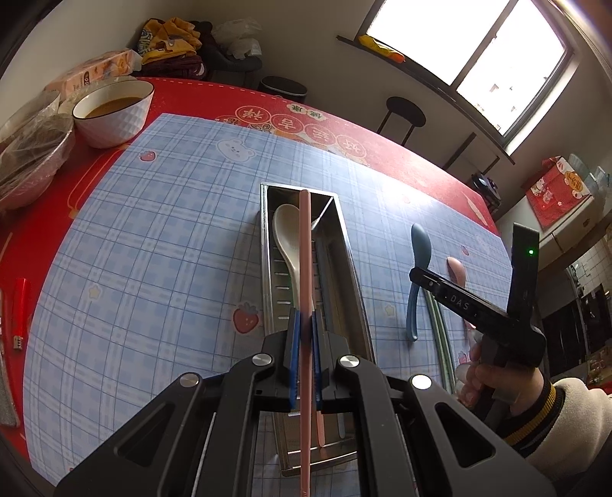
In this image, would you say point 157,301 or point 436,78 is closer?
point 157,301

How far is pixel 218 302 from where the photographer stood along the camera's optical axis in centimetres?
21.0

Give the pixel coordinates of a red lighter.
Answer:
(19, 306)

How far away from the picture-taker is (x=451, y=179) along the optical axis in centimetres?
62.7

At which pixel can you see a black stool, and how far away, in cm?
(406,111), 101.4 cm

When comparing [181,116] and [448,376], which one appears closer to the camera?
[448,376]

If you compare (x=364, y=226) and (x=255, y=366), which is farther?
(x=364, y=226)

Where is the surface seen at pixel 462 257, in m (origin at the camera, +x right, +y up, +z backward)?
(0.325, -0.006, -0.406)

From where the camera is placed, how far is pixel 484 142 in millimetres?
1125

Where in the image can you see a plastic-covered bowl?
(31,153)

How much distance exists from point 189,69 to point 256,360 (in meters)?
0.84

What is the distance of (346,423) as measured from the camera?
0.18 meters

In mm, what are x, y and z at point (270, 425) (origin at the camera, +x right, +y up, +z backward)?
(-30, -150, -165)

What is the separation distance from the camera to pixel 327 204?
0.939ft

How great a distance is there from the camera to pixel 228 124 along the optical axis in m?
0.36

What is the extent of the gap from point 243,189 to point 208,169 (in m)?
0.06

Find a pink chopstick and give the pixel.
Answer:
(305,249)

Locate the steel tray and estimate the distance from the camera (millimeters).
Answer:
(344,245), 249 millimeters

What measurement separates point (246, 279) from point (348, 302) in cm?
10.4

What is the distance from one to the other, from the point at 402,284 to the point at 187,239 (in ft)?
0.91

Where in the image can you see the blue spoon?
(421,245)

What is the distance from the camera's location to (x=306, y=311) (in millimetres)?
116

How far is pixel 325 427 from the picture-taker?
176 millimetres
